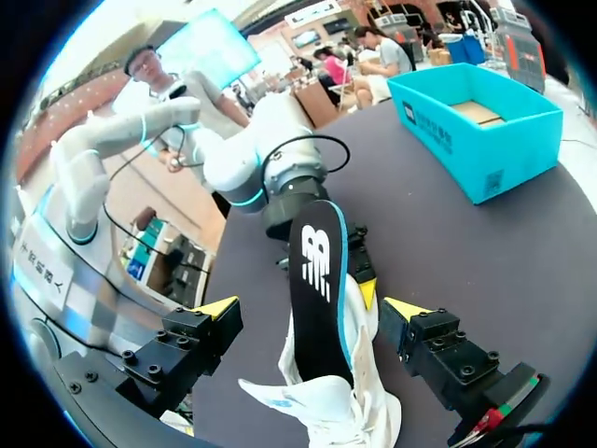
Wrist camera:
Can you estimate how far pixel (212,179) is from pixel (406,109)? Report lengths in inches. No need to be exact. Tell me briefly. Roughly 18 inches in a straight line.
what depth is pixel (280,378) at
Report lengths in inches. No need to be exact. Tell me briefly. Somewhere near 10 inches.
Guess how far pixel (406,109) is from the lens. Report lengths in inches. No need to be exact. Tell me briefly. 14 inches.
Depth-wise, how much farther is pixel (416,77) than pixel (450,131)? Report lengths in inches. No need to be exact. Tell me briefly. 5 inches more distance.
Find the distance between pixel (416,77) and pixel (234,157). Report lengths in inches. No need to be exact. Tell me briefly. 20 inches
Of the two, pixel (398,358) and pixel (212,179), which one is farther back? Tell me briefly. Pixel (212,179) is farther.
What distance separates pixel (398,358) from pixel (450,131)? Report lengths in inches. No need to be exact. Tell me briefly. approx 13 inches
